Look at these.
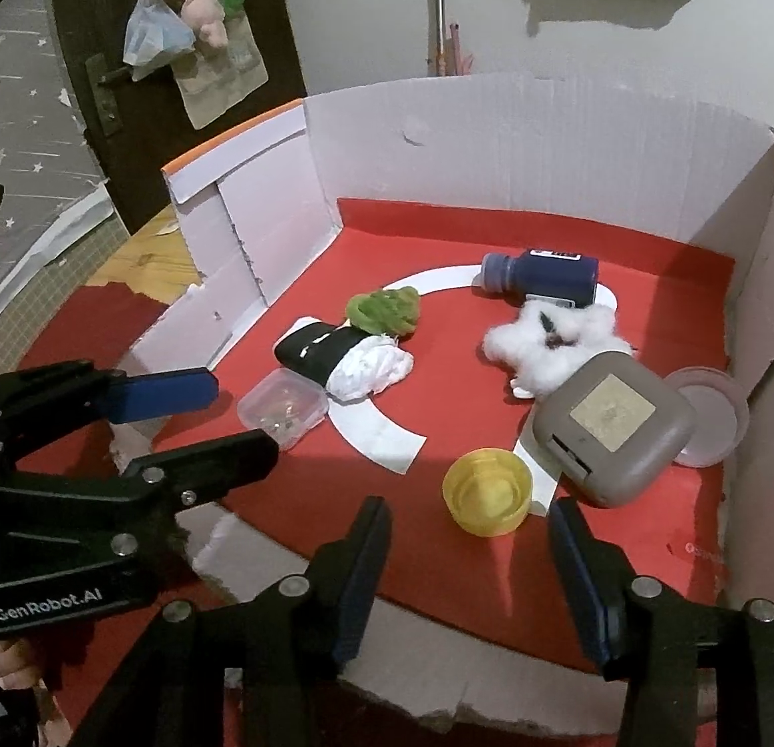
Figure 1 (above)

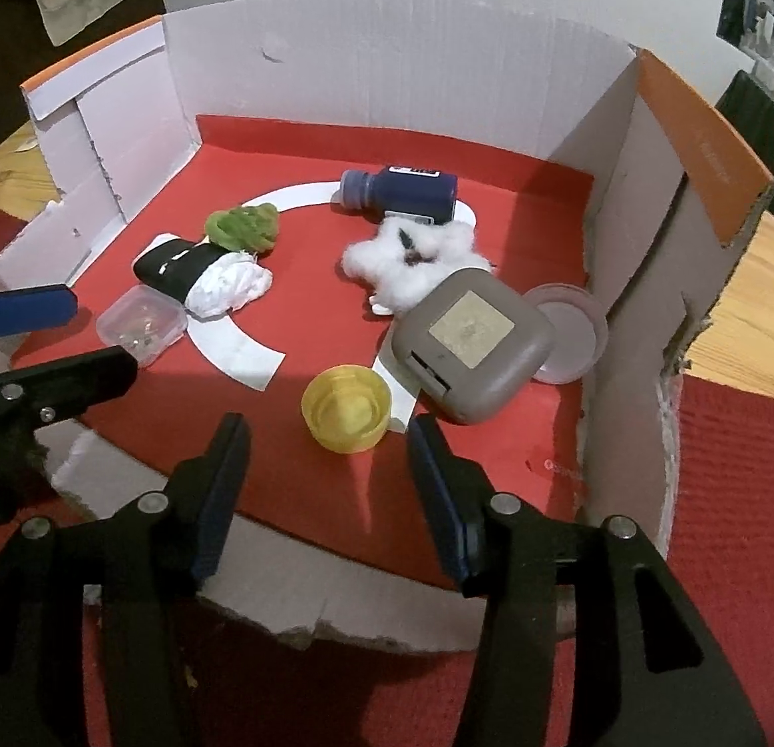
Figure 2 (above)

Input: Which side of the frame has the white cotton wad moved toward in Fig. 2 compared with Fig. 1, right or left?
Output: left
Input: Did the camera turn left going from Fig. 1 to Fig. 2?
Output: no
